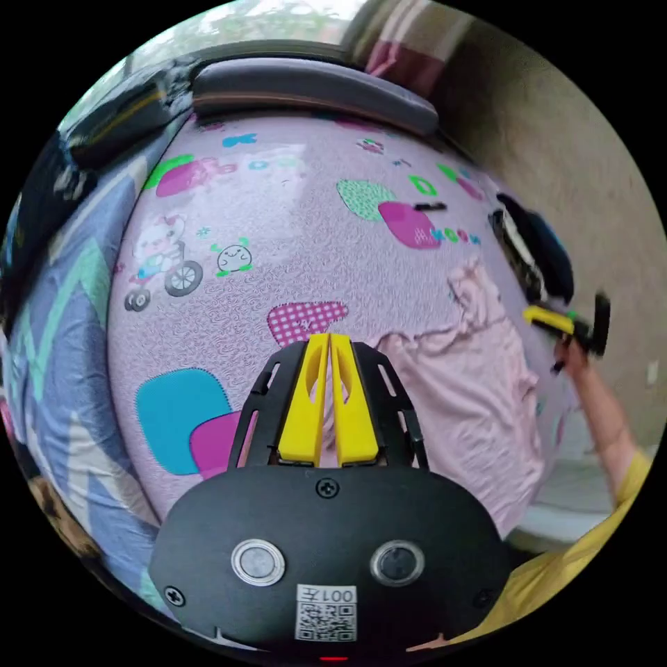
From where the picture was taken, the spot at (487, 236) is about 48 cm away.
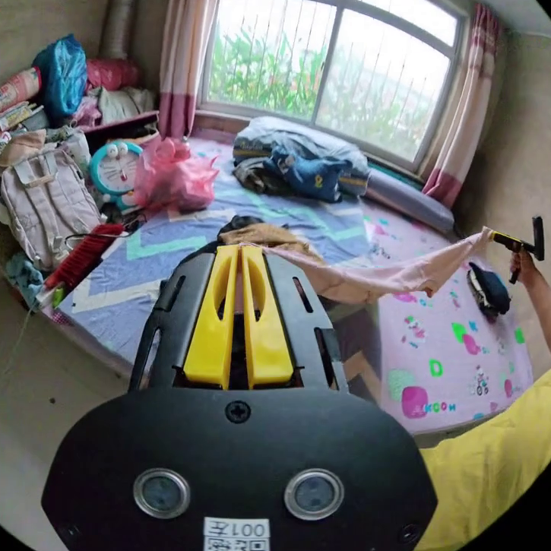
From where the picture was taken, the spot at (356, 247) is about 114 cm away.
